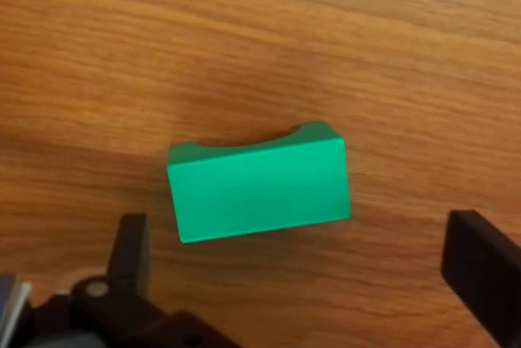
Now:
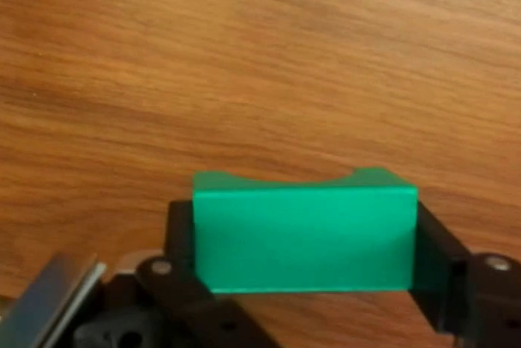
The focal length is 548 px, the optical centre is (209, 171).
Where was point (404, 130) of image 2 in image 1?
[394, 161]
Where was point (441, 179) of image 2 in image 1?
[435, 211]
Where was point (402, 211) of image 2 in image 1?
moved
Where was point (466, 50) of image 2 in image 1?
[460, 73]
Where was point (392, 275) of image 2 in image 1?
moved
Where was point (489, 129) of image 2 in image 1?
[487, 155]
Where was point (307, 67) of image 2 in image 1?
[287, 98]
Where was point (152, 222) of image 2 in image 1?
hidden
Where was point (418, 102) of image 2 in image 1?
[409, 130]
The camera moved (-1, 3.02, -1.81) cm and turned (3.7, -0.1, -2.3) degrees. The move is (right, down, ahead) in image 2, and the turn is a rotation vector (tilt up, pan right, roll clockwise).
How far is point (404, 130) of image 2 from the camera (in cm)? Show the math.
Same point in image 1: (394, 161)
Lens distortion: small
Without the rotation = (394, 161) rotated by (-3.7, 0.1, 2.3) degrees = (395, 204)
Shift in y = 204 - 130 = 74 px
Pixels from centre = 204 - 171 = 33 px
Depth = (focal length × move down - pixels from centre × move ahead) / shift = (548 × 3.02 - 33 × (-1.81)) / 74 = (1654.96 - (-59.73)) / 74 = 1714.69 / 74 = 23.2 cm
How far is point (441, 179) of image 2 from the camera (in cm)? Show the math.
Same point in image 1: (435, 211)
Lens distortion: small
Without the rotation = (435, 211) rotated by (-3.7, 0.1, 2.3) degrees = (435, 256)
Shift in y = 256 - 179 = 77 px
Pixels from centre = 256 - 171 = 85 px
Depth = (focal length × move down - pixels from centre × move ahead) / shift = (548 × 3.02 - 85 × (-1.81)) / 77 = (1654.96 - (-153.85)) / 77 = 1808.81 / 77 = 23.5 cm
